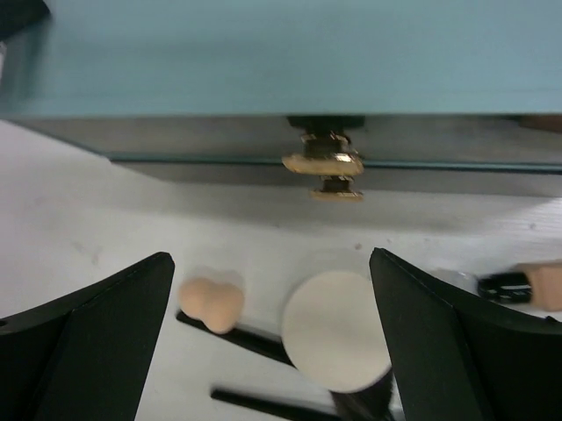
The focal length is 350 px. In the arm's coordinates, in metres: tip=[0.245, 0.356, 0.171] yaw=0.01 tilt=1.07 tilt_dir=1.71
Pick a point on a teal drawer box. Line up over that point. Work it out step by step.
Teal drawer box: at (263, 53)
Where the gripper would land: (319, 265)
Error right in the image: about 0.003 m
Error up in the image: about 0.085 m
Image right, in the arm's axes = (cos(yaw), sin(yaw)) = (cos(0.01), sin(0.01)) = (1.000, 0.010)
Image up, in the arm's axes = (-sin(yaw), cos(yaw)) = (-0.010, 1.000)
Move = error right * image right + error up * image up = 0.003 * (1.000, 0.010) + 0.085 * (-0.010, 1.000) = (0.002, 0.085) m
Target = tip + move = (0.245, 0.356) + (0.002, 0.085) = (0.247, 0.441) m
Distance to move = sqrt(0.002^2 + 0.085^2) = 0.085 m
Lined up already (within 0.02 m)? 0.085 >= 0.02, so no
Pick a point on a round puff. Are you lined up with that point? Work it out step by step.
Round puff: at (336, 329)
Where the gripper would land: (319, 265)
Error right in the image: about 0.015 m
Error up in the image: about -0.048 m
Image right, in the arm's axes = (cos(yaw), sin(yaw)) = (cos(0.01), sin(0.01)) = (1.000, 0.010)
Image up, in the arm's axes = (-sin(yaw), cos(yaw)) = (-0.010, 1.000)
Move = error right * image right + error up * image up = 0.015 * (1.000, 0.010) + (-0.048) * (-0.010, 1.000) = (0.015, -0.048) m
Target = tip + move = (0.245, 0.356) + (0.015, -0.048) = (0.260, 0.308) m
Distance to move = sqrt(0.015^2 + (-0.048)^2) = 0.050 m
Lined up (within 0.02 m)? 0.050 >= 0.02, so no
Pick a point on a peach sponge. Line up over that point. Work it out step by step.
Peach sponge: at (211, 303)
Where the gripper would land: (319, 265)
Error right in the image: about -0.080 m
Error up in the image: about -0.028 m
Image right, in the arm's axes = (cos(yaw), sin(yaw)) = (cos(0.01), sin(0.01)) = (1.000, 0.010)
Image up, in the arm's axes = (-sin(yaw), cos(yaw)) = (-0.010, 1.000)
Move = error right * image right + error up * image up = -0.080 * (1.000, 0.010) + (-0.028) * (-0.010, 1.000) = (-0.080, -0.029) m
Target = tip + move = (0.245, 0.356) + (-0.080, -0.029) = (0.165, 0.327) m
Distance to move = sqrt((-0.080)^2 + (-0.029)^2) = 0.085 m
Lined up already (within 0.02 m)? 0.085 >= 0.02, so no
